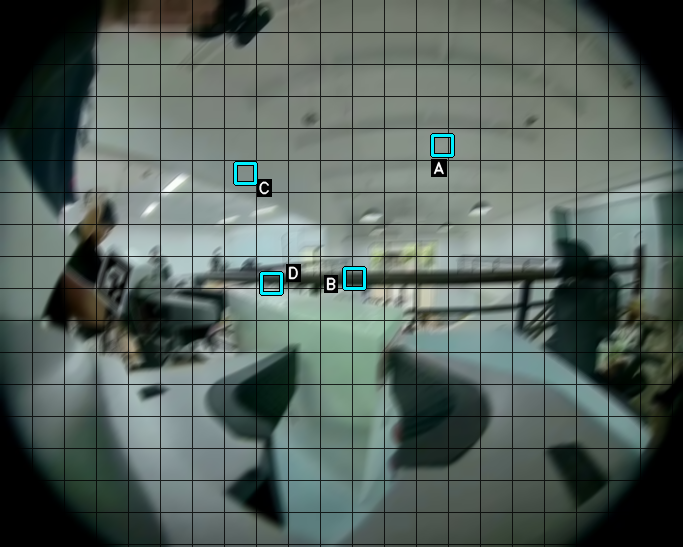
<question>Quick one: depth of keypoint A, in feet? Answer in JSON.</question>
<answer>{"answer_ft": 9.4}</answer>
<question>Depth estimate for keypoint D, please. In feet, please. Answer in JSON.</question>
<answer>{"answer_ft": 3.7}</answer>
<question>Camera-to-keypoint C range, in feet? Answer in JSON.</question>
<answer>{"answer_ft": 7.5}</answer>
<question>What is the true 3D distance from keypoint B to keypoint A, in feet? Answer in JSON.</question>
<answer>{"answer_ft": 13.9}</answer>
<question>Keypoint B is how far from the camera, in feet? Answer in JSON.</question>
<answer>{"answer_ft": 3.2}</answer>
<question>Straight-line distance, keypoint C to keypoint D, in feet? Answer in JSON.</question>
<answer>{"answer_ft": 7.9}</answer>
